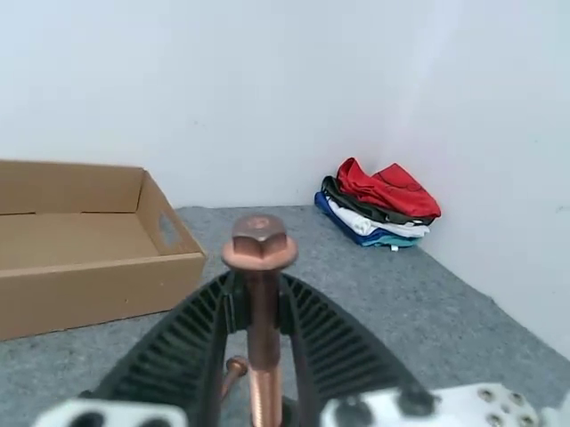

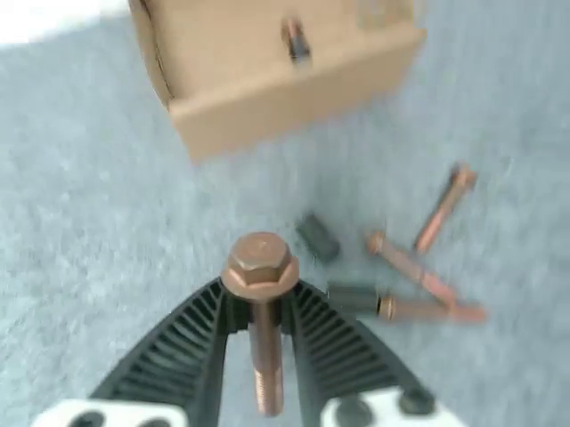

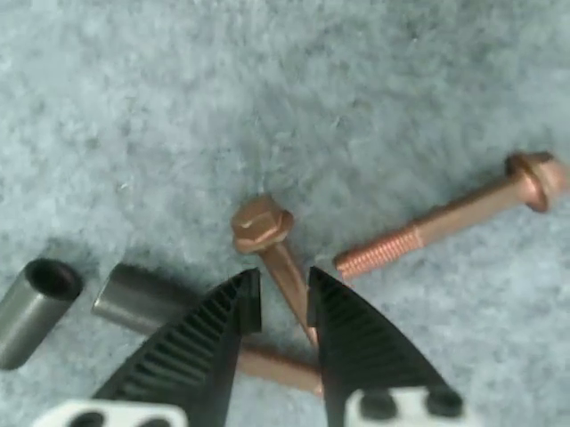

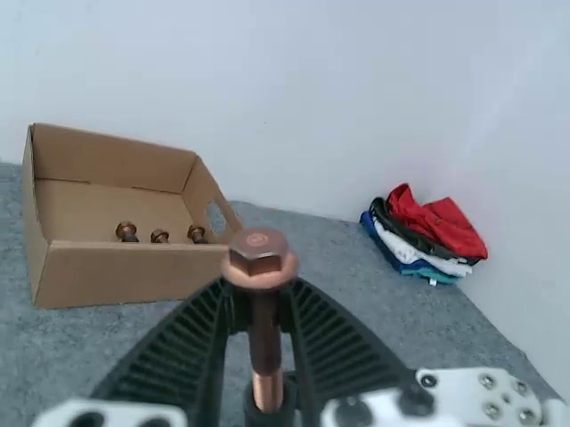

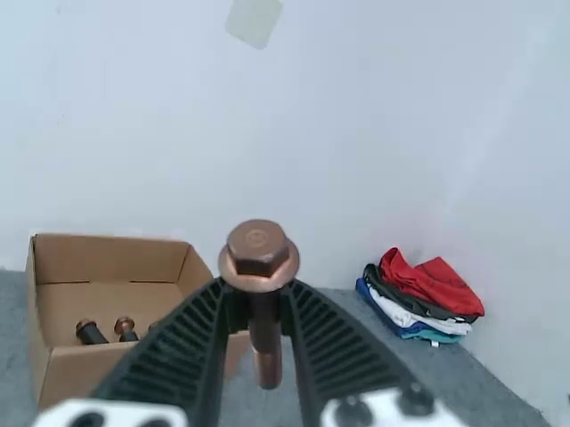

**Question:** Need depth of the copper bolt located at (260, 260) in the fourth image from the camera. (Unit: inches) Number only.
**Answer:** 4.2

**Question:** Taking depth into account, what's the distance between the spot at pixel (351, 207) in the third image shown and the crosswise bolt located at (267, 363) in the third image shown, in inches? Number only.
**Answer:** 2.4

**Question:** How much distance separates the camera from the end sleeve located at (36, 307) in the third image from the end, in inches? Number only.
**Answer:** 4.7

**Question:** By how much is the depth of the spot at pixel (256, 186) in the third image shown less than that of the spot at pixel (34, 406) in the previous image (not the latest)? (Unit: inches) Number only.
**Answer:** 5.1

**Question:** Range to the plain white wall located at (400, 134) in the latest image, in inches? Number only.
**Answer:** 26.9

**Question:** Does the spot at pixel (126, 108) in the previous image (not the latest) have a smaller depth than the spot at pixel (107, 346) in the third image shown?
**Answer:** nope

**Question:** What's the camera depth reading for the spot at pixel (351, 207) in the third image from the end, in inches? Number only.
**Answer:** 5.4

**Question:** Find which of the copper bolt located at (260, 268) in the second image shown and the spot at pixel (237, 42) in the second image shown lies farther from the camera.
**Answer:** spot at pixel (237, 42) in the second image shown

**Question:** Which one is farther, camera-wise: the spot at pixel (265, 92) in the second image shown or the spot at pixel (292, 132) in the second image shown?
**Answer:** spot at pixel (292, 132) in the second image shown

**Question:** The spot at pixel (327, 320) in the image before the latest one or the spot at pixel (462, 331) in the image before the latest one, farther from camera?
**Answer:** spot at pixel (462, 331) in the image before the latest one

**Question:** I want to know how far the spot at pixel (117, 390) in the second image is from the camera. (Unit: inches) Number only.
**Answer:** 3.0

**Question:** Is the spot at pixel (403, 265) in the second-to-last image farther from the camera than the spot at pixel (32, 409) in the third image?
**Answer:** yep

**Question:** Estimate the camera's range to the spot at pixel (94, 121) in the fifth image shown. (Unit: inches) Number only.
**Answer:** 18.1

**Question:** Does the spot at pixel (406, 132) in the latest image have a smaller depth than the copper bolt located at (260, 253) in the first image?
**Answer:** nope

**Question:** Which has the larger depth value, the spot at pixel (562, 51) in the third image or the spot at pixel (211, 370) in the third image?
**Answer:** spot at pixel (562, 51) in the third image

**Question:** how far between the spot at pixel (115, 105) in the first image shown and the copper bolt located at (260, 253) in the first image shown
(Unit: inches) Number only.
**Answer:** 17.1

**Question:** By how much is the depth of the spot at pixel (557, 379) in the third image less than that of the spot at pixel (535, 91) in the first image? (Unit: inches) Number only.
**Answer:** 16.9

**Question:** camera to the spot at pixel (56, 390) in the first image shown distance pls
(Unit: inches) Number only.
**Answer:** 11.7

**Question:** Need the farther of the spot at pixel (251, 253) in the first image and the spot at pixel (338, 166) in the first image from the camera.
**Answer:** spot at pixel (338, 166) in the first image

